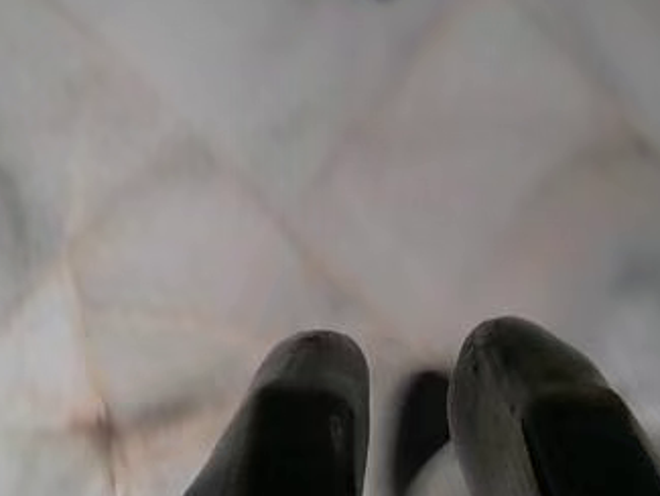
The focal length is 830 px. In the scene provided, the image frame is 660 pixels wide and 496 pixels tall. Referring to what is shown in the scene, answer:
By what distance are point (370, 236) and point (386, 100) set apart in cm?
11.3

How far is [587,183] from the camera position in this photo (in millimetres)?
675

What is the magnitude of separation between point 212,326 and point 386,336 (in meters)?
0.143

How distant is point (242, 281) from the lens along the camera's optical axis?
67.9 centimetres

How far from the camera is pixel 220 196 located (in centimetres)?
68.8

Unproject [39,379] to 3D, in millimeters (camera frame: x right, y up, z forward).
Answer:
(-237, -107, 677)

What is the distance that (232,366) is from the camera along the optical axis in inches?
26.47

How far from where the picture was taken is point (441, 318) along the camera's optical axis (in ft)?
2.198

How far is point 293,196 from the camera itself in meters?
0.685

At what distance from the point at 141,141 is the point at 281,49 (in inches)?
5.44

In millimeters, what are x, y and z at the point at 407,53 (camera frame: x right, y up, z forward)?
(64, 159, 692)

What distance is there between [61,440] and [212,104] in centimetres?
30.1

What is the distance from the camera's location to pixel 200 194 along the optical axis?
68.9 centimetres

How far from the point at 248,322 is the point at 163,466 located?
0.445 feet

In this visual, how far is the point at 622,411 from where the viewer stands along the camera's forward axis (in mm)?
78

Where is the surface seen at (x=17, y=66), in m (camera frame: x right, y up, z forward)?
(-0.261, 0.151, 0.708)

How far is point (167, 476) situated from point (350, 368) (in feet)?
1.987

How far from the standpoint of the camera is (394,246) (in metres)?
0.678
